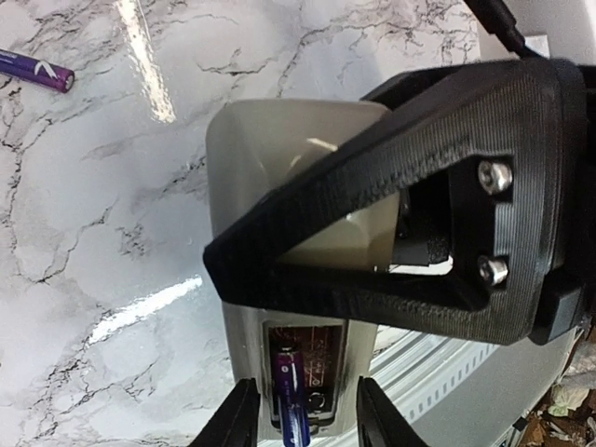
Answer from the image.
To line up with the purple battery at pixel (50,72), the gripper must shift left.
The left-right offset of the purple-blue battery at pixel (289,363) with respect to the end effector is 0.6cm to the left.
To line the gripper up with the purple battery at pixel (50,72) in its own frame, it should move 10.1cm to the left and 10.9cm up.
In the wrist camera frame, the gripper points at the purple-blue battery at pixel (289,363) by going up.
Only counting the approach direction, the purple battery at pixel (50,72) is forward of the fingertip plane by 3.9cm.
